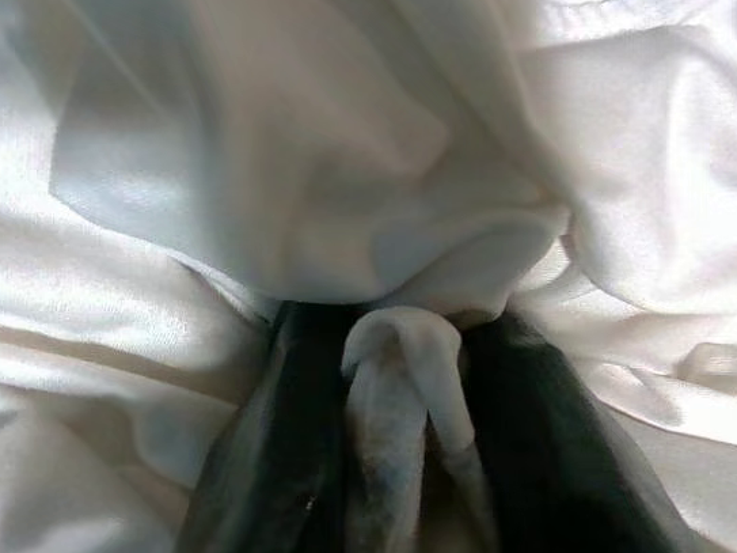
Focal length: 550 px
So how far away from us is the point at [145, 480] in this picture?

The depth is 75 millimetres.

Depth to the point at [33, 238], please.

About 73 millimetres from the camera.

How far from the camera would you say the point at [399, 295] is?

73 millimetres or so.

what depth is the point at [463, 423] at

Around 65 millimetres.

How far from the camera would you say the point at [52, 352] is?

Close to 74 millimetres.

